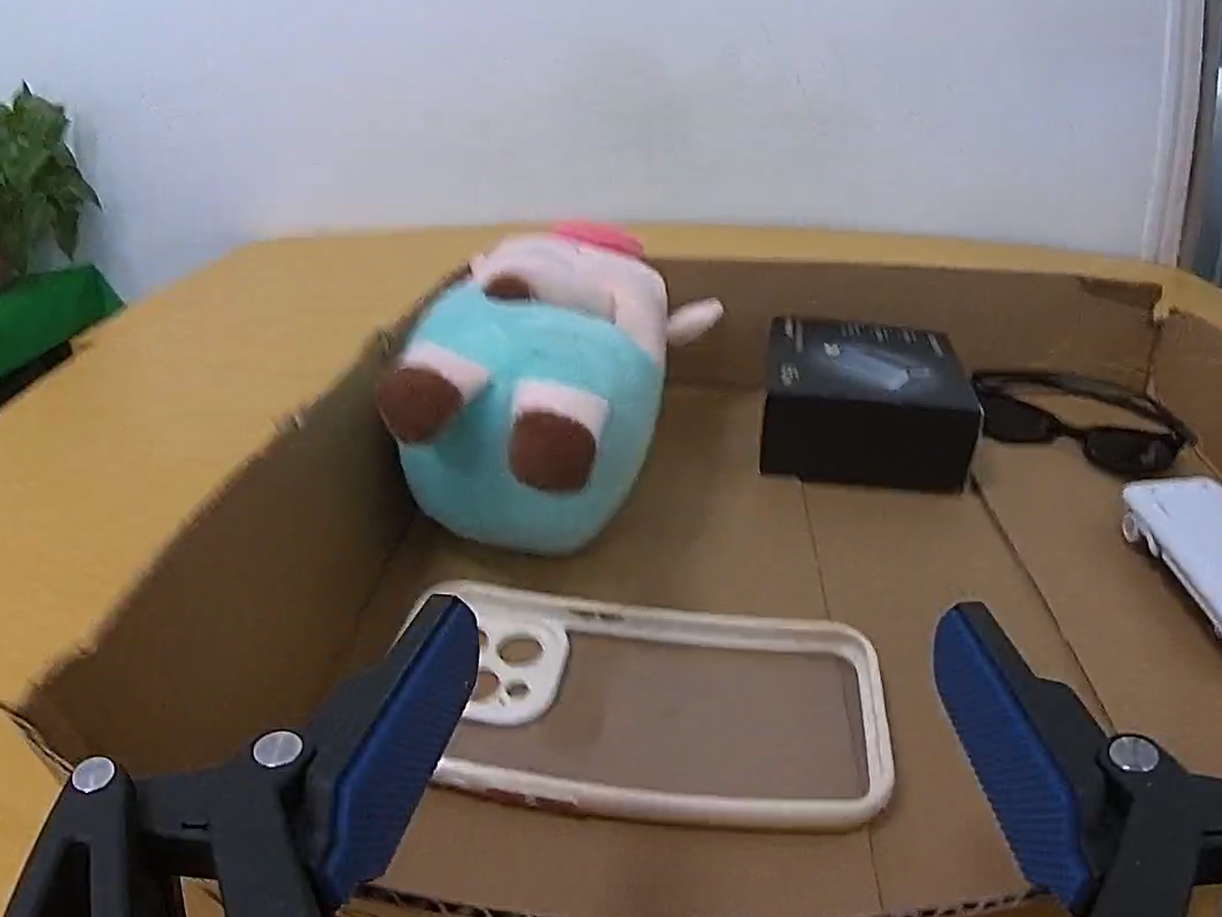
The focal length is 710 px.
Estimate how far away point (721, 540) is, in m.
0.282
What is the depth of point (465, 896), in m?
0.139
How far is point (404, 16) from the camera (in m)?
0.730
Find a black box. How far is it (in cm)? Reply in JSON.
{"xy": [866, 407], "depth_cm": 30.4}
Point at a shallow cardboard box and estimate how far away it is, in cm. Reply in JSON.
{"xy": [159, 569], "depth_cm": 12.6}
